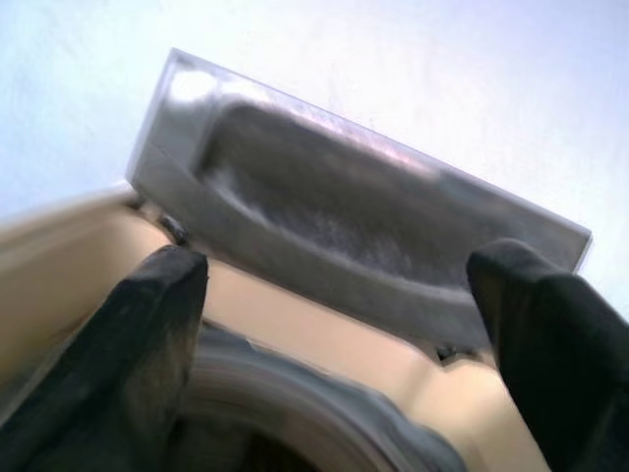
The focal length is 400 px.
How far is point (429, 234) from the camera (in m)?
0.382
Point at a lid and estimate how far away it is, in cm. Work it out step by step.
Pixel: (363, 225)
Edges: (312, 299), (385, 136)
Apparent size = √((385 − 312)² + (299 − 136)²) = 179 px
Physical size ≈ 17.1 cm
Depth = focal length × physical size ÷ apparent size = 400 × 17.1 ÷ 179 = 38.2 cm
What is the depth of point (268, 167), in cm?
37.9
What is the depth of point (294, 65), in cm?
49.4
